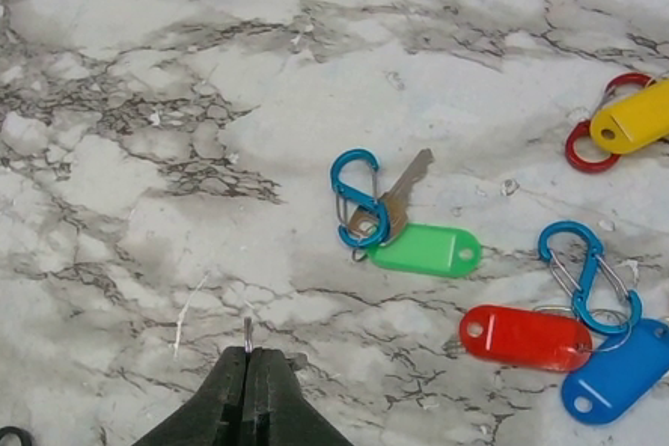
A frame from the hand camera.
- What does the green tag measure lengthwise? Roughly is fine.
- 4 cm.
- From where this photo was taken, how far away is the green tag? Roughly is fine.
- 25 cm.
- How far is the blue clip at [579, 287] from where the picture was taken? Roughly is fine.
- 23 cm.
